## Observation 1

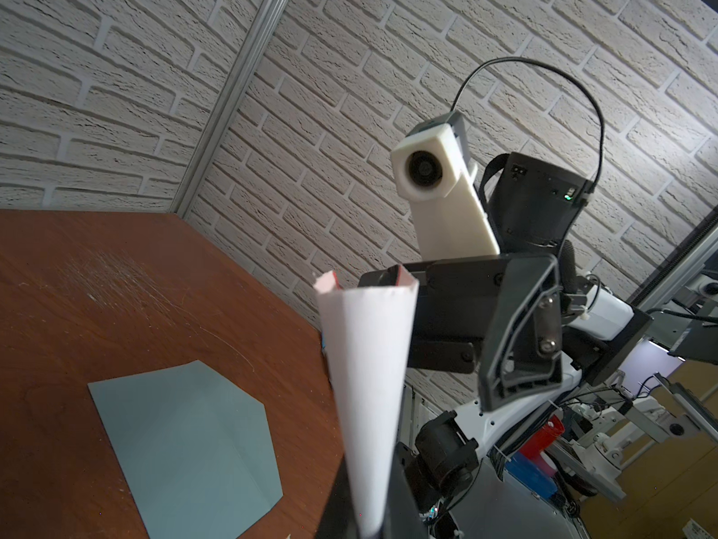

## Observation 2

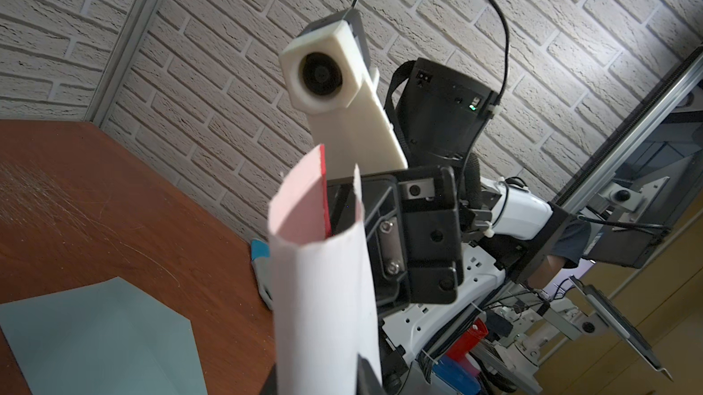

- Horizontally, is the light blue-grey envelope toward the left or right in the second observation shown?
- Left
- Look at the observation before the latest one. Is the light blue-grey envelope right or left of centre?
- Left
